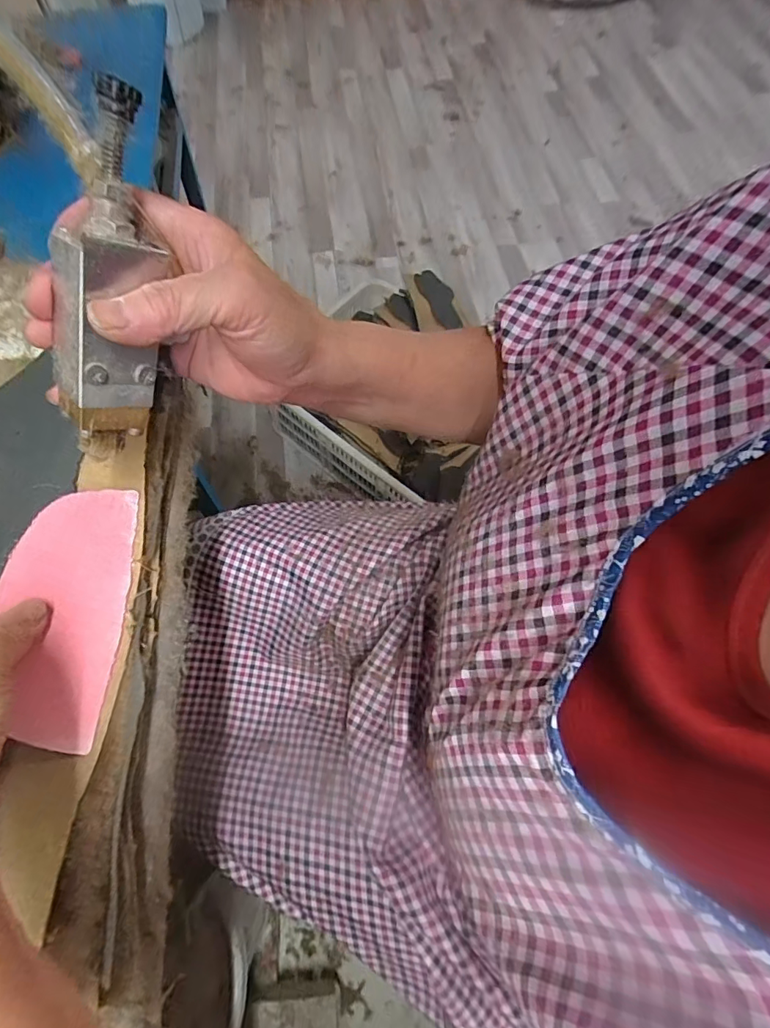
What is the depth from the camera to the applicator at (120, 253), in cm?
20.0
